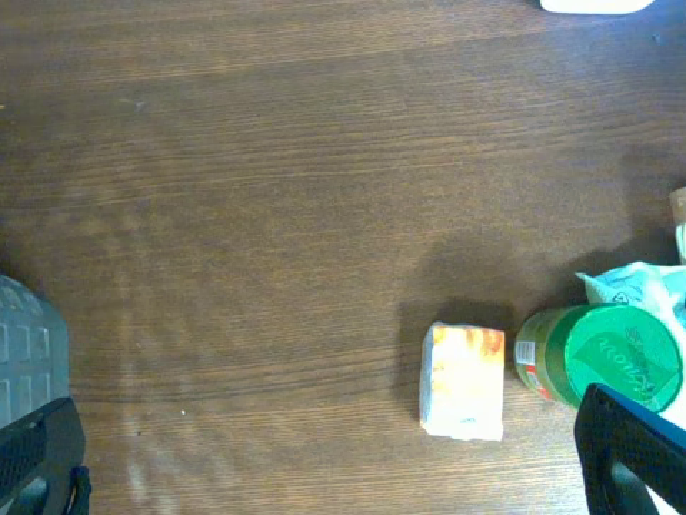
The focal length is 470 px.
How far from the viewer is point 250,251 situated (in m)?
0.37

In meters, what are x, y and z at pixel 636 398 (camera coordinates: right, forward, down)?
(0.165, 0.267, 0.079)

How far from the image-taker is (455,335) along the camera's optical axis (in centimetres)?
32.7

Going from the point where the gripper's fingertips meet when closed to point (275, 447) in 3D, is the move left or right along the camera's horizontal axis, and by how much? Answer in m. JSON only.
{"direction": "left", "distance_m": 0.045}

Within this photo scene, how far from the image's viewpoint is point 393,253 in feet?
1.21

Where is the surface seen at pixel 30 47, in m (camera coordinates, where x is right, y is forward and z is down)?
(-0.281, 0.399, -0.188)

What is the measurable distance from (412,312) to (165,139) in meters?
0.25

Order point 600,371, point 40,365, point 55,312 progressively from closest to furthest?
point 600,371
point 40,365
point 55,312

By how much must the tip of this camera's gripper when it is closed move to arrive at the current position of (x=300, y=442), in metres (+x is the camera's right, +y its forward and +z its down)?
(-0.026, 0.248, 0.104)

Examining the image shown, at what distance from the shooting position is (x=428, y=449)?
1.125 feet

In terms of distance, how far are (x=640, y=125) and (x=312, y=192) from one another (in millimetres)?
272

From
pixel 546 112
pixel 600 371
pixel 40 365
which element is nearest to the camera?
pixel 600 371

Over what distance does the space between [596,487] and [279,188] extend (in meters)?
0.32

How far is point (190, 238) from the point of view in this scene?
1.213 feet

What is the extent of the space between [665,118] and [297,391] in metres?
0.37

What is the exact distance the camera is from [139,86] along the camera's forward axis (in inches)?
15.47

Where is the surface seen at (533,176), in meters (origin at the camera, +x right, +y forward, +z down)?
(0.152, 0.378, -0.065)

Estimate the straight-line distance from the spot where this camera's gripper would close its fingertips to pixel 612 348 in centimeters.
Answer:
23.9

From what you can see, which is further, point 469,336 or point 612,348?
point 469,336

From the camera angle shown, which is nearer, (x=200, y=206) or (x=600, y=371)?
(x=600, y=371)

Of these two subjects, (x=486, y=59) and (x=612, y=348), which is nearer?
(x=612, y=348)

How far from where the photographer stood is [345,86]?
392 millimetres

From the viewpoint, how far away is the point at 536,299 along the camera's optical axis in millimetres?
362

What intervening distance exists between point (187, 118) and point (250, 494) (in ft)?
1.00

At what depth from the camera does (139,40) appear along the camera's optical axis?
400 mm

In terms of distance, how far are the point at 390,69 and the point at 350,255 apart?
0.536 feet

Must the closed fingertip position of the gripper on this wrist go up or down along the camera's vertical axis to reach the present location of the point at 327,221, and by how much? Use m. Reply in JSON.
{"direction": "up", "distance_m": 0.063}
